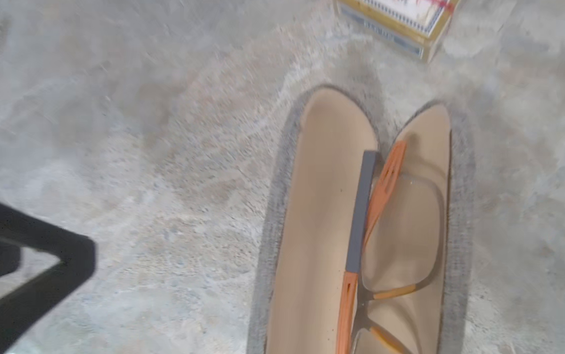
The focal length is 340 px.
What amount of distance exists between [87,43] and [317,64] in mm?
160

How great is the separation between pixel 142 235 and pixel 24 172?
0.324 feet

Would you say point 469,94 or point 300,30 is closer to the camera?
point 469,94

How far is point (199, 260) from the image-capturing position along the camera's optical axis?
0.210 m

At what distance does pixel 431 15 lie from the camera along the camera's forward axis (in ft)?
0.553

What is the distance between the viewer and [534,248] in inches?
6.07

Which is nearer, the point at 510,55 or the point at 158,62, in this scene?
the point at 510,55

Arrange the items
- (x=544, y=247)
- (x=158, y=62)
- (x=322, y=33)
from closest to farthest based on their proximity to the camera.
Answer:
(x=544, y=247) < (x=322, y=33) < (x=158, y=62)

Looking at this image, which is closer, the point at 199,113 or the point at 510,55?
the point at 510,55

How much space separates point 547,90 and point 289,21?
150mm

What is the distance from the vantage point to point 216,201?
213 millimetres

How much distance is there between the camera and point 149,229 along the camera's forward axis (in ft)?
0.735

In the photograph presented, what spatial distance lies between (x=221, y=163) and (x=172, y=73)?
65 mm

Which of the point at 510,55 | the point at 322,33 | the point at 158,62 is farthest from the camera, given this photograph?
the point at 158,62

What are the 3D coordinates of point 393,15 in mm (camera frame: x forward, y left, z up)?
(175, -57, 75)

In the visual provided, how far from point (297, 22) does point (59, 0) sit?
17.2 cm

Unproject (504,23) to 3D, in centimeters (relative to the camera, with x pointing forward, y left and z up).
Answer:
(18.0, -12.3, 7.8)

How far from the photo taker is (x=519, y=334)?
0.489 feet

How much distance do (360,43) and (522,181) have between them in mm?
115

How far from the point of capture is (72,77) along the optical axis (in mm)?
260

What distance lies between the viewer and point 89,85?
255 mm

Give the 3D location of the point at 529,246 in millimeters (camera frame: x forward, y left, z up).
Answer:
(155, -129, -33)

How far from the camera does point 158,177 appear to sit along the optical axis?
228mm
